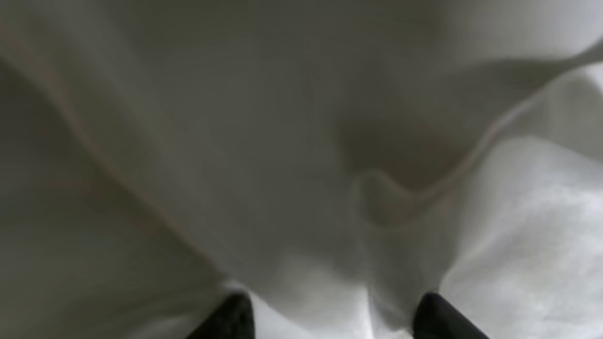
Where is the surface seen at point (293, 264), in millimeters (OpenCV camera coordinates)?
(-1, 18, 83)

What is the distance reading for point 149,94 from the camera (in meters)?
0.066

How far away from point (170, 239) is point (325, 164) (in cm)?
3.1

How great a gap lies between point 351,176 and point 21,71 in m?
0.053

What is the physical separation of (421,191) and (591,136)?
0.037 m

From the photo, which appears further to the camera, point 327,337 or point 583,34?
point 327,337

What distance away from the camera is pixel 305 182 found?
77 millimetres

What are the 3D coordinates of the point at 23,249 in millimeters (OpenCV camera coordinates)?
(-47, 14, 77)

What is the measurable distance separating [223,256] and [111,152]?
27 millimetres

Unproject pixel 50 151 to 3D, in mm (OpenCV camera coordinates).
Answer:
(-38, -3, 69)

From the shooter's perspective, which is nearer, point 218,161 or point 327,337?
point 218,161

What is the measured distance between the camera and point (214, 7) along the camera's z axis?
6.3 centimetres

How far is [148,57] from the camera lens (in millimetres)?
64

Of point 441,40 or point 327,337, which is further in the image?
point 327,337

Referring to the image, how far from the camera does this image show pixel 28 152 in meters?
0.069

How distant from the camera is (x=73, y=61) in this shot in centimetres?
6.3

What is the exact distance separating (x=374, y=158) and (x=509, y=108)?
2.7 cm

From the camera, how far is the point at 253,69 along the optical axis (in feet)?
0.222

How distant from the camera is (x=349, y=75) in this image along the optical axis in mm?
71

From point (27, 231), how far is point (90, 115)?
1.00 inches

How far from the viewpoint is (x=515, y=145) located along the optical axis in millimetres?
77
